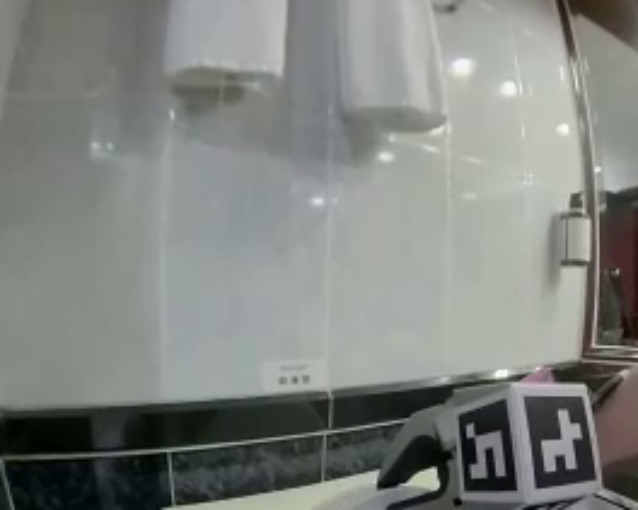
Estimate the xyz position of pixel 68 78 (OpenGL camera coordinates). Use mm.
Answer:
(-319, 244, -416)

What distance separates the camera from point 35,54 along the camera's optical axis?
1.312ft

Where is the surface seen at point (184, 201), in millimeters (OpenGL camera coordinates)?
(-171, 72, -461)

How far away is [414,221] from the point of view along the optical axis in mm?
601

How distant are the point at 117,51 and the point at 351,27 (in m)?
0.319

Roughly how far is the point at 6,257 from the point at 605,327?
47.44 inches

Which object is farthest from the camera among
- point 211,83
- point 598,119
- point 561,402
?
point 598,119

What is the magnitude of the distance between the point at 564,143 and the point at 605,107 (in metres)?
0.253

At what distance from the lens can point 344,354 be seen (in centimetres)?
53.2

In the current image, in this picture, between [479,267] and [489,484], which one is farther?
[479,267]

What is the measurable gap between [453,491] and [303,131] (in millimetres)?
485

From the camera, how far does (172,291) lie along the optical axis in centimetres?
44.5

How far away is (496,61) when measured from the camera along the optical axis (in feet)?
2.403

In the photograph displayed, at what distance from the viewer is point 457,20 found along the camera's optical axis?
0.699 m

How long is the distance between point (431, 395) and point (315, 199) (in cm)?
38.5

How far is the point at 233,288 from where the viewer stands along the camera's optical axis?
476mm

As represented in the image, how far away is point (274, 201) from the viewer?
0.509m

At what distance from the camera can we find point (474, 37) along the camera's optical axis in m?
0.714

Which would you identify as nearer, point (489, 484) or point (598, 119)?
point (489, 484)

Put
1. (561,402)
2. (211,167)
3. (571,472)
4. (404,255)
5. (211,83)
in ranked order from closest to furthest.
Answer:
(571,472) < (561,402) < (211,83) < (211,167) < (404,255)

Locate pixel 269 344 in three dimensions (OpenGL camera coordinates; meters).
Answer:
(-0.069, -0.122, -0.489)

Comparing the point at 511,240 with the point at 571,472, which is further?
the point at 511,240

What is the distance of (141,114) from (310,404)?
0.463m
